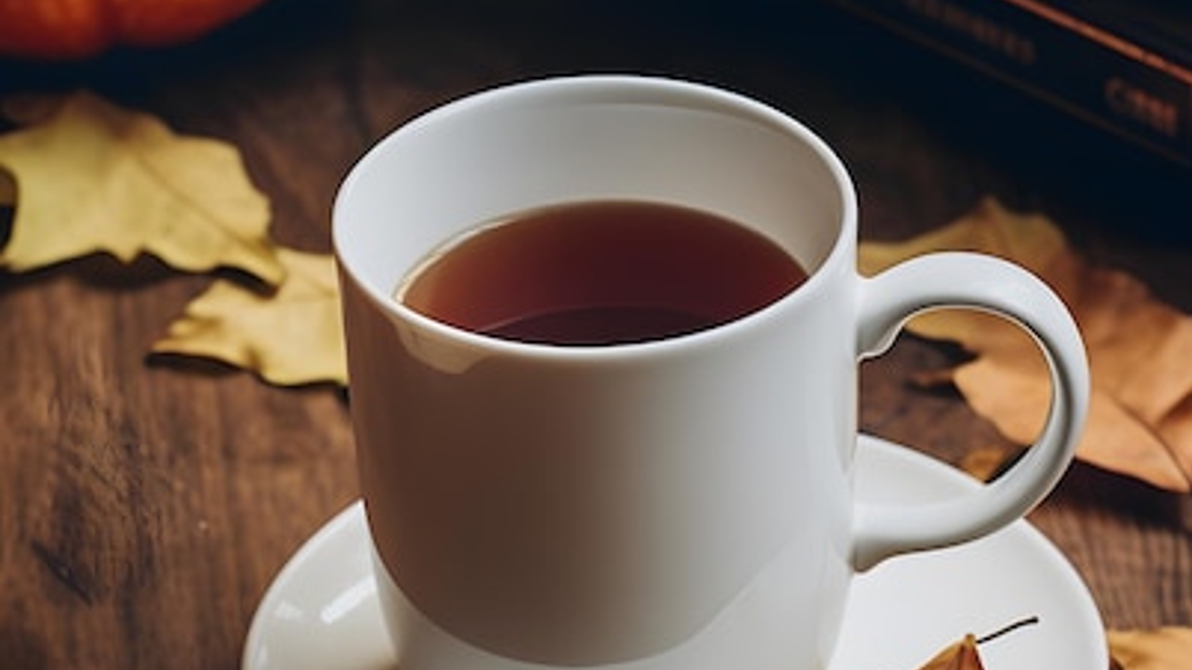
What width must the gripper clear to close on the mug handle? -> 37 mm
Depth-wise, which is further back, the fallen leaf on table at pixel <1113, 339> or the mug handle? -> the fallen leaf on table
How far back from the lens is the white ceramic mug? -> 520 mm
